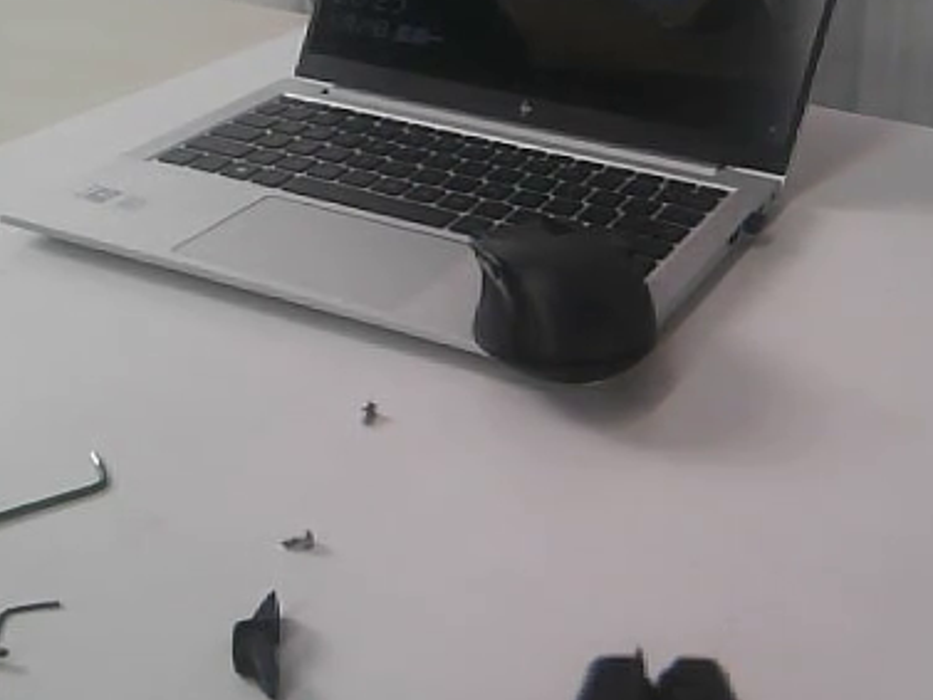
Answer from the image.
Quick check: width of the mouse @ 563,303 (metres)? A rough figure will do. 0.07 metres
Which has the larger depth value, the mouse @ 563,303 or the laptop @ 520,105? the laptop
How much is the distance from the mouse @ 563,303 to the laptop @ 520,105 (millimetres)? 243 millimetres
